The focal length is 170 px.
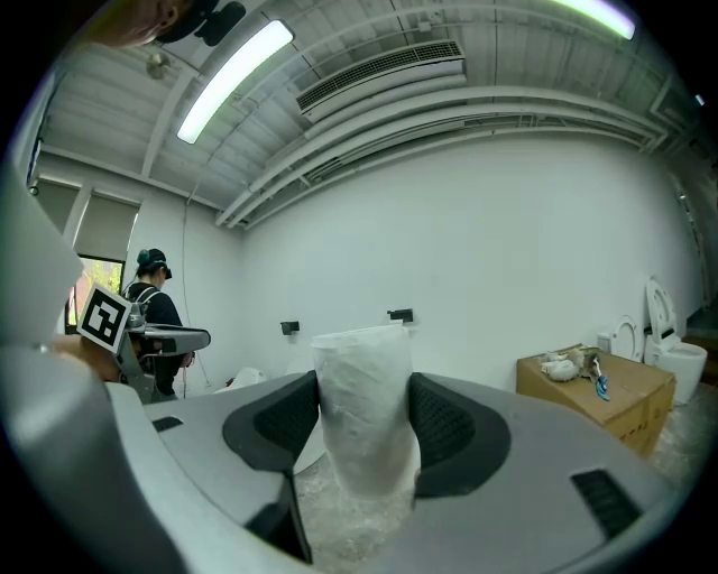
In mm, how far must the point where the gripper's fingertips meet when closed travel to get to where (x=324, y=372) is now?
20

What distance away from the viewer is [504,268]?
1.04 m

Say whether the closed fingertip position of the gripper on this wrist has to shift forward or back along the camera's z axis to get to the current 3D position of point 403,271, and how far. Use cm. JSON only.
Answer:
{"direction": "forward", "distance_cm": 124.8}

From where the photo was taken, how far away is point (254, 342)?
7.034 ft

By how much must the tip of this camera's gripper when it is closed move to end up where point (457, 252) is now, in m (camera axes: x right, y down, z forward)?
(0.739, -0.313, 1.088)

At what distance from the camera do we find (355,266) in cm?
154.0

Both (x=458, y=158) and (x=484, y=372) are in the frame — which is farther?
(x=458, y=158)

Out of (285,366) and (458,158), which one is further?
(285,366)

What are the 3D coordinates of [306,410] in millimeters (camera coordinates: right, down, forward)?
(-33, 74, 85)

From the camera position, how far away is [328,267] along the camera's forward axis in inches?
65.57

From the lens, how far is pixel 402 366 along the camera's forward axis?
96 millimetres

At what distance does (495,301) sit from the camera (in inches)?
41.46

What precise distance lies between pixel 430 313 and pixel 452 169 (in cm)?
128.8

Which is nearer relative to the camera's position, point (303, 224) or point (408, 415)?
point (408, 415)

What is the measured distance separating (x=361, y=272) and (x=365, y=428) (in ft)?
4.71

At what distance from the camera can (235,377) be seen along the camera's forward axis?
195.8cm

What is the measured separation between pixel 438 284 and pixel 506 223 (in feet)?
2.45

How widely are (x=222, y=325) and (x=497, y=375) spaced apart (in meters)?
3.16

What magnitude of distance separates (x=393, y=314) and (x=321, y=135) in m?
1.68

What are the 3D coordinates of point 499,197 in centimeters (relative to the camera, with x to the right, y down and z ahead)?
(112.6, -72.6, 106.6)

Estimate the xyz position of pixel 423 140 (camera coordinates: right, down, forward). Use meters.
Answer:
(0.620, -1.477, 1.345)

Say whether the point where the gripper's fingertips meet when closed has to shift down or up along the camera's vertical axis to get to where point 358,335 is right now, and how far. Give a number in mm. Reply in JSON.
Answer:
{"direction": "up", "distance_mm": 25}

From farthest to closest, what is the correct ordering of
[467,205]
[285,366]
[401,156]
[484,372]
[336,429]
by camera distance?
[285,366]
[401,156]
[467,205]
[484,372]
[336,429]

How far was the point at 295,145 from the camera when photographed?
140.9cm

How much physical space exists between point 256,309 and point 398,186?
2.34 meters

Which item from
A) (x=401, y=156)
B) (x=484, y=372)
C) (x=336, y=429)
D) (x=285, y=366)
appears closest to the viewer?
(x=336, y=429)

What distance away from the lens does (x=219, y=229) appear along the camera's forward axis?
2095mm
